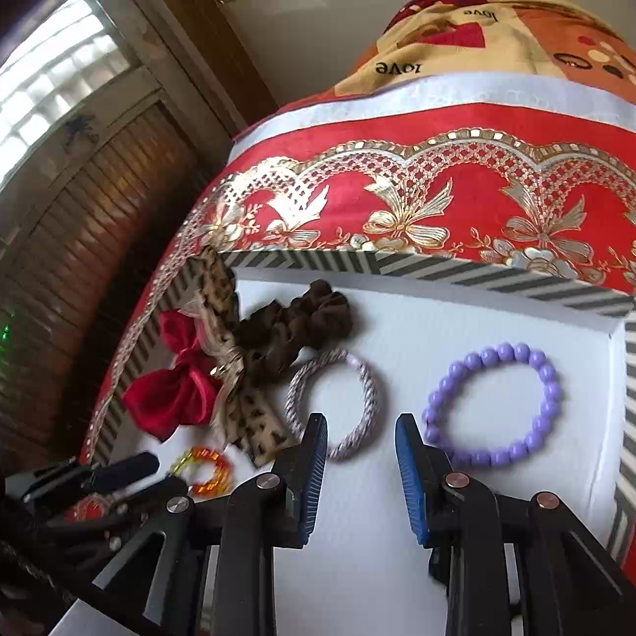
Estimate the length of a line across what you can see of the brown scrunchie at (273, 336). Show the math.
True size ≈ 7.1 cm
Edges: (246, 358), (344, 296)
Apparent size = √((344 - 246)² + (358 - 296)²) = 116 px
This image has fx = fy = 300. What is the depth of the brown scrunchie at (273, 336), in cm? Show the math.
Distance from the camera = focal length × true size / apparent size = 300 × 7.1 / 116 = 18.4 cm
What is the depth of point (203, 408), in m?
0.18
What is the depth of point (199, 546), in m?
0.06
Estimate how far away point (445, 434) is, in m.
0.14
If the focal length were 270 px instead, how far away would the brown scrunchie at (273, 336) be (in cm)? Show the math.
Distance from the camera = focal length × true size / apparent size = 270 × 7.1 / 116 = 16.5 cm
